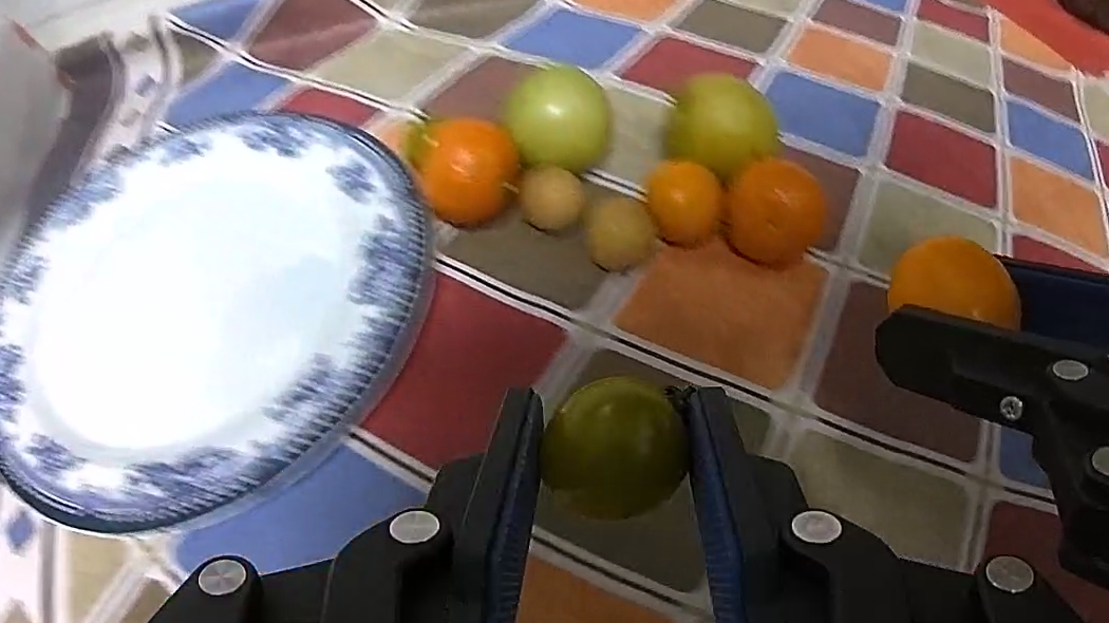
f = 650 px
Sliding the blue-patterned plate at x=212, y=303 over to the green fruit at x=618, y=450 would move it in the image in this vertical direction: down.
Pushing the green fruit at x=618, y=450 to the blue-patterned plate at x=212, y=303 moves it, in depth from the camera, farther
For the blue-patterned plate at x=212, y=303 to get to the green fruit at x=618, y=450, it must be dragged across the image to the right.
